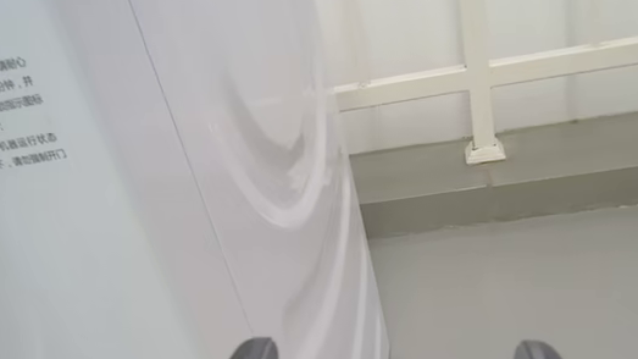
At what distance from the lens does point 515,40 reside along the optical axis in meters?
1.15

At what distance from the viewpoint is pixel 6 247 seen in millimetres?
264

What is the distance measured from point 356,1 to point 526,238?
1.714 ft

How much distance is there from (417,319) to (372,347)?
0.20m

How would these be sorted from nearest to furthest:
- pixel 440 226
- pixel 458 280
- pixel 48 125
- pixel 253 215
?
pixel 48 125
pixel 253 215
pixel 458 280
pixel 440 226

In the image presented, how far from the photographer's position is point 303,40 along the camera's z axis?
58.0cm

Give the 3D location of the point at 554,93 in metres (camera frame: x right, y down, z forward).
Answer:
(0.467, -0.170, 1.213)

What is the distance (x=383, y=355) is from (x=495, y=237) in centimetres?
38.9

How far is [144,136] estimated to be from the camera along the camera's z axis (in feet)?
0.85

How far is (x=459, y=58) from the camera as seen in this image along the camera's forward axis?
45.79 inches

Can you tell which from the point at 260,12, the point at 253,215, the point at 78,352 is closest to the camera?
the point at 78,352

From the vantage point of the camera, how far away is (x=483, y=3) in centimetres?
109.1

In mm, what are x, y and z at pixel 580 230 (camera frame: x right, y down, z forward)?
(447, 83, 998)

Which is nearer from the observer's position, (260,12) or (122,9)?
(122,9)

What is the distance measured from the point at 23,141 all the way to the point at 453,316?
2.360 feet

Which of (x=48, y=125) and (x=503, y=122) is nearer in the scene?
(x=48, y=125)

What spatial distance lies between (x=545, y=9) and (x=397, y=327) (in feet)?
2.13

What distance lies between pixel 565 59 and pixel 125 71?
3.280 ft

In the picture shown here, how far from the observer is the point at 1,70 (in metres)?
0.23

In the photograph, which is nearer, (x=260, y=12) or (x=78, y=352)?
(x=78, y=352)

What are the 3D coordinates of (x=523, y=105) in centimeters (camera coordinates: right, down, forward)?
(41.2, -14.8, 123.1)

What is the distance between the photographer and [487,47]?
1104 millimetres

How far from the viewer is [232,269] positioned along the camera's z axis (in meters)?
0.32
